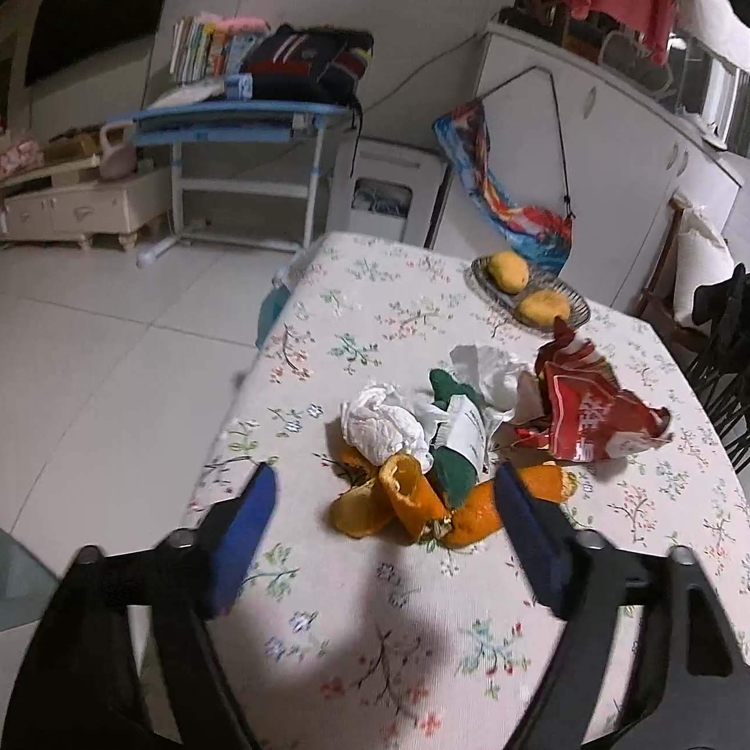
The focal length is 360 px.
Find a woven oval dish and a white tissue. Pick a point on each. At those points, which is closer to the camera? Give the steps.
Woven oval dish: at (540, 280), depth ≈ 40.4 cm
White tissue: at (377, 423), depth ≈ 16.5 cm
Depths: 16.5 < 40.4
Answer: white tissue
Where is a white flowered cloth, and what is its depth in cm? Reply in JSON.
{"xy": [383, 641], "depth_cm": 12.2}
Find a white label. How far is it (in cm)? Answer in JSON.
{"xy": [463, 433], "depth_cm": 16.2}
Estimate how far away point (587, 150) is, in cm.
85.2
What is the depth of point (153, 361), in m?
0.761
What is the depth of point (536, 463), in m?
0.215
